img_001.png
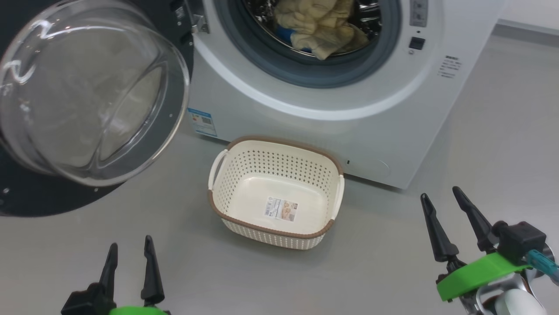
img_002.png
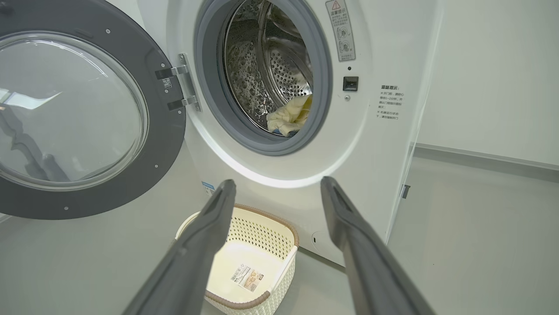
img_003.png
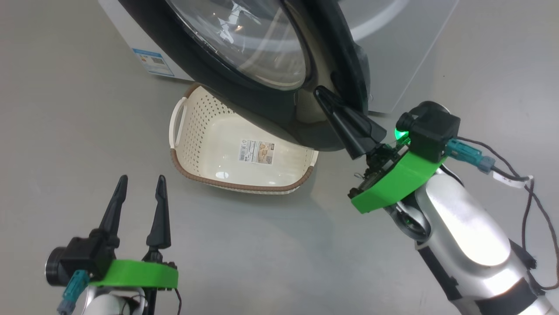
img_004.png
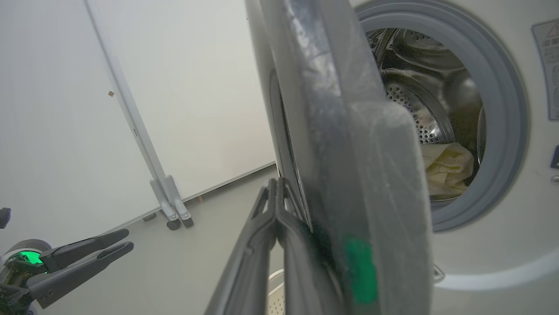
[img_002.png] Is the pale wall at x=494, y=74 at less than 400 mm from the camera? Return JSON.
{"result": false}
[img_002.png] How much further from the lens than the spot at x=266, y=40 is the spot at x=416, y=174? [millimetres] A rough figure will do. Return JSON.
{"result_mm": 148}
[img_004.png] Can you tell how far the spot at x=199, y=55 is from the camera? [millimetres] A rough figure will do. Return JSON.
{"result_mm": 1090}
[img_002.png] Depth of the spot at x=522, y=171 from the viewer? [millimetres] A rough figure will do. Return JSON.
{"result_mm": 769}
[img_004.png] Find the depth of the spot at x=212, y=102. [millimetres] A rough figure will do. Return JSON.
{"result_mm": 1168}
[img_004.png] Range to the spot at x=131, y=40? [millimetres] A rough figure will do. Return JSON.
{"result_mm": 910}
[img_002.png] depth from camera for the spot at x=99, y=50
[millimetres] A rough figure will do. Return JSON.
{"result_mm": 375}
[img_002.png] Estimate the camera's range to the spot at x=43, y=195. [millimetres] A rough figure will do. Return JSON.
{"result_mm": 400}
